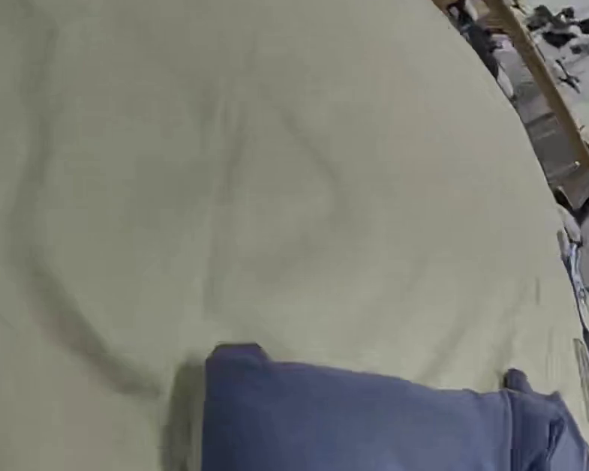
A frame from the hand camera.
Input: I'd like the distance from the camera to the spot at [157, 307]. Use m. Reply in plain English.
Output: The camera is separated from the spot at [157, 307] by 0.129 m.
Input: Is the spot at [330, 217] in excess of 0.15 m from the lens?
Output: yes
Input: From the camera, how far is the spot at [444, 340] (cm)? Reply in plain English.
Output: The spot at [444, 340] lies at roughly 24.5 cm from the camera.
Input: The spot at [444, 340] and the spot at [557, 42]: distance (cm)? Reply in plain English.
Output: The 3D distance between the spot at [444, 340] and the spot at [557, 42] comes to 462.5 cm.
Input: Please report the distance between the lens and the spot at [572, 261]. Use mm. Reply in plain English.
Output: The spot at [572, 261] appears at a camera distance of 827 mm.
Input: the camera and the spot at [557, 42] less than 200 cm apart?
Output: no
